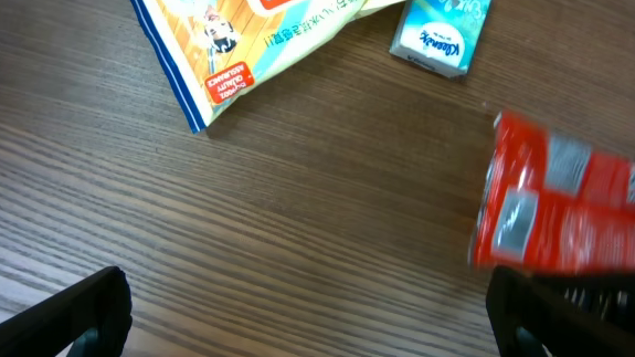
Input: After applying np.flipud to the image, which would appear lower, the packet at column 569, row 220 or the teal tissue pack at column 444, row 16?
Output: the teal tissue pack
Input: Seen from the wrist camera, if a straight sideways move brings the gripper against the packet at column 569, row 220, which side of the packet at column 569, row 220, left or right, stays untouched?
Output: right
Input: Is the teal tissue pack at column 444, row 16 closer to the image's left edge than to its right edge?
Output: no
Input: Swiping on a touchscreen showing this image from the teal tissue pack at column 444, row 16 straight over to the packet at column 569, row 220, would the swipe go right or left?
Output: right
